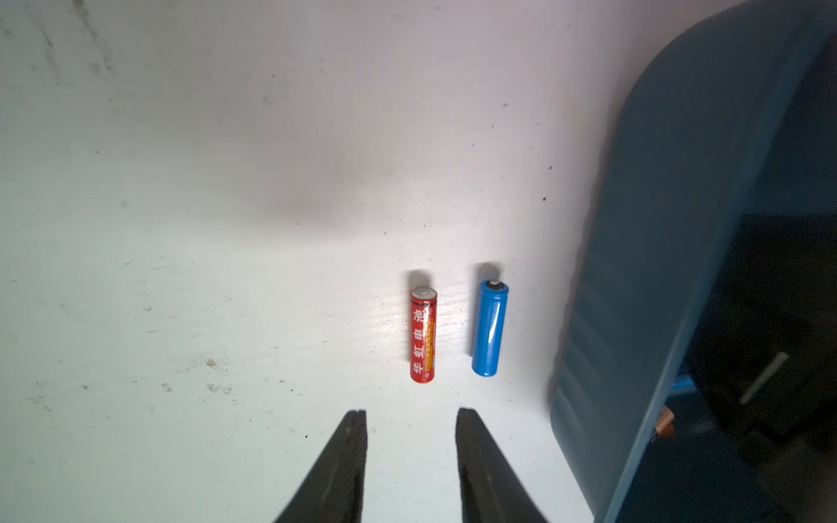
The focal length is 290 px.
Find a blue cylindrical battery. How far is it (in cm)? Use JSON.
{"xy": [492, 287], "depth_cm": 14.1}
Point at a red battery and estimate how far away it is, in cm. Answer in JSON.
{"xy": [423, 295], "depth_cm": 13.8}
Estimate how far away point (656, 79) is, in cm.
10.6
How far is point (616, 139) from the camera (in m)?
0.125
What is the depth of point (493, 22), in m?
0.109
